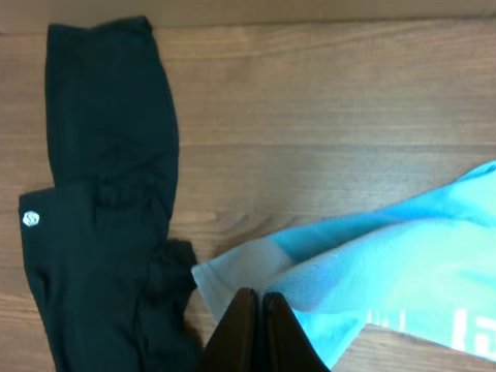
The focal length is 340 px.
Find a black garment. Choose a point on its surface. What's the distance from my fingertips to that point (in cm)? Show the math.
Where the fingertips would meet: at (259, 305), depth: about 9.5 cm
Black garment: at (111, 278), depth: about 39.7 cm
Ahead = object depth - fingertip depth = 39.7 - 9.5 = 30.2 cm
Right of the fingertips: about -18.0 cm
Down from the fingertips: about 7.5 cm
Straight-line distance = sqrt(ahead^2 + right^2 + down^2) = sqrt(30.2^2 + (-18.0)^2 + 7.5^2) = 35.9 cm
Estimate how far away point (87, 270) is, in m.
0.408
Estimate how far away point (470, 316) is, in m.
0.362
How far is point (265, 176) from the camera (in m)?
0.422
